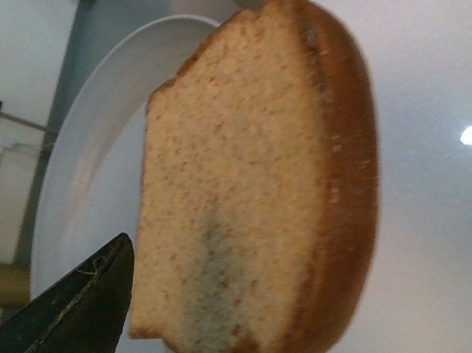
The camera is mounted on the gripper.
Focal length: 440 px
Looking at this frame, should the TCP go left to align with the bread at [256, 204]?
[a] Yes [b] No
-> a
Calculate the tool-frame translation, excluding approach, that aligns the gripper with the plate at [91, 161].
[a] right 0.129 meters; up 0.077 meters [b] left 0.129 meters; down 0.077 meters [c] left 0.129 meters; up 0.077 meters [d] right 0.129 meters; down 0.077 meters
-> b
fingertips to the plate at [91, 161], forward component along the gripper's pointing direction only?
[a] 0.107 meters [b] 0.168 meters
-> b
